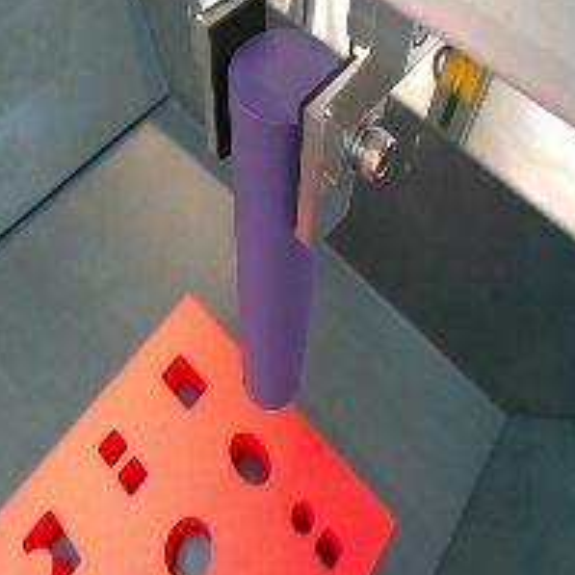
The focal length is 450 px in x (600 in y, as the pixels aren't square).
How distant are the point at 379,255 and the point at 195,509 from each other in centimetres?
25.5

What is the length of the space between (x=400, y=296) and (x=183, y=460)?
0.824 feet

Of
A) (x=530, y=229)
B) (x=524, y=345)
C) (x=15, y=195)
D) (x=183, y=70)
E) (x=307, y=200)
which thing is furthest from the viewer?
(x=183, y=70)

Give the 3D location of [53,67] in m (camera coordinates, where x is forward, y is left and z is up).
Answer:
(0.498, 0.274, 0.193)

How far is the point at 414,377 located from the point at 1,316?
42.6 cm

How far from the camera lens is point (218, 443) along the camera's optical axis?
0.369 metres

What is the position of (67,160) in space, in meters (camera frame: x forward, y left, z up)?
(0.515, 0.263, 0.114)

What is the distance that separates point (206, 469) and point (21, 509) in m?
0.142

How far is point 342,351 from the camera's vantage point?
46.8cm

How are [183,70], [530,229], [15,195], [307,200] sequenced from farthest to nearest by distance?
[183,70]
[15,195]
[530,229]
[307,200]

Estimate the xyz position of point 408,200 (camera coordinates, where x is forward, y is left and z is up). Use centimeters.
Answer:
(40.9, -10.8, 5.8)

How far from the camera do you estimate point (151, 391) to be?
380 millimetres

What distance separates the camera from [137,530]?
1.109 ft

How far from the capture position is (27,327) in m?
0.445

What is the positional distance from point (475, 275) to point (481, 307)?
0.027m

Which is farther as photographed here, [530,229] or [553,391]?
[553,391]

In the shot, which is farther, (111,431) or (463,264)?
(463,264)

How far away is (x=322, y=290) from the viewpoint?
0.494m

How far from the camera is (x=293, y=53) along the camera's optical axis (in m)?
0.139

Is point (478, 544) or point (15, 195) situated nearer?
point (478, 544)

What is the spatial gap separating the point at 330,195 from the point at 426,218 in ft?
0.969

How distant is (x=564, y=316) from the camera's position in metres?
0.366

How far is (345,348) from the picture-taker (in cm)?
47.0
